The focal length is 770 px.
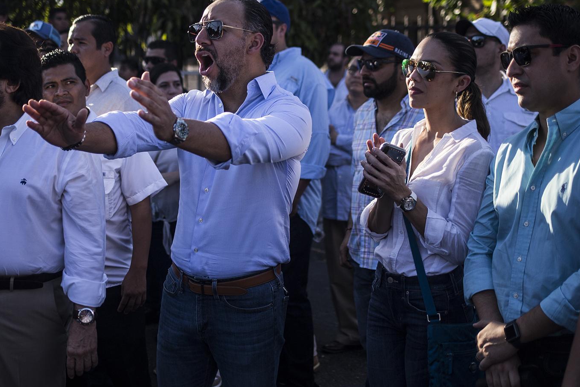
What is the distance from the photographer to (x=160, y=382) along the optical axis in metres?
3.11

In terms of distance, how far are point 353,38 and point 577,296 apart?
9.40 meters

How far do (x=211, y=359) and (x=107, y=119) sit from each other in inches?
45.6

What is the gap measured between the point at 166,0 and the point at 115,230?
633 centimetres

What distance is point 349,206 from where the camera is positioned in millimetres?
6033

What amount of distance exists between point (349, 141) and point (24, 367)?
12.0 feet

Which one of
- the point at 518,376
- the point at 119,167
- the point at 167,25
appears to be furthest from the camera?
the point at 167,25

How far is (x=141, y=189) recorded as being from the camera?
402 centimetres

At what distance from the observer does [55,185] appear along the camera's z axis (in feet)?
10.5

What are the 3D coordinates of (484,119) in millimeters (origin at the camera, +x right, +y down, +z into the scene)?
(934, -356, 3685)

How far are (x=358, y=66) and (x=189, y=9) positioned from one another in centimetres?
410

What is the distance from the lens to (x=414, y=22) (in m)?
10.8

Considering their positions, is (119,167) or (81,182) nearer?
(81,182)

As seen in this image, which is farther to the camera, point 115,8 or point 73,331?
point 115,8

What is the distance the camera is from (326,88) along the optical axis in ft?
19.1

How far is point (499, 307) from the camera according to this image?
8.92 feet

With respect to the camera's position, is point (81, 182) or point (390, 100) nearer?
point (81, 182)

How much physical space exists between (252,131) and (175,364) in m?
1.07

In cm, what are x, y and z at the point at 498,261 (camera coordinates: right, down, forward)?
(75, 24, 274)

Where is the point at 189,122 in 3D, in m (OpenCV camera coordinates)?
(-0.31, -0.22, 2.36)

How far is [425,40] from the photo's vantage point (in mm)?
3502

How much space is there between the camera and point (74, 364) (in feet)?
10.3

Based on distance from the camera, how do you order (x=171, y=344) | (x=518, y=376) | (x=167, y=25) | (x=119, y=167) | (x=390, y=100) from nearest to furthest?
1. (x=518, y=376)
2. (x=171, y=344)
3. (x=119, y=167)
4. (x=390, y=100)
5. (x=167, y=25)
